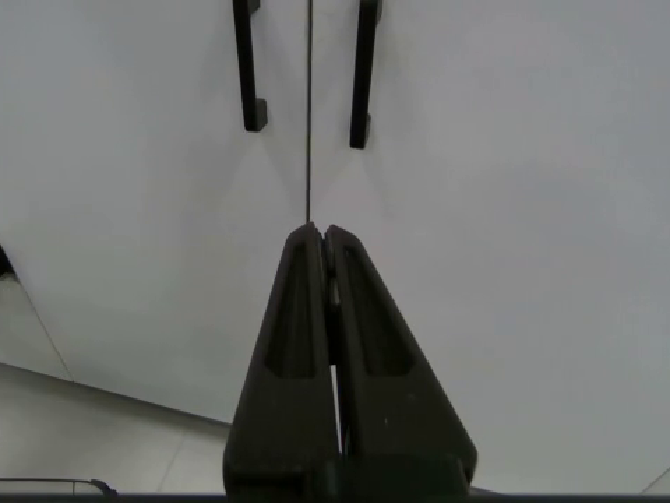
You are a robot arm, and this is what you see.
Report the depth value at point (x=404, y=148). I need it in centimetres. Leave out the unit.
35.2
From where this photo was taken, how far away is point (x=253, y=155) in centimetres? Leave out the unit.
37.7
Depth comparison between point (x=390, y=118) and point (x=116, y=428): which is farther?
point (x=116, y=428)
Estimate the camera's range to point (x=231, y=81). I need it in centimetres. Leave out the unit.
34.0
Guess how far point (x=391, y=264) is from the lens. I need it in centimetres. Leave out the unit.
42.3
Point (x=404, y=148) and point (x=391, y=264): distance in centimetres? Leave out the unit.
11.5
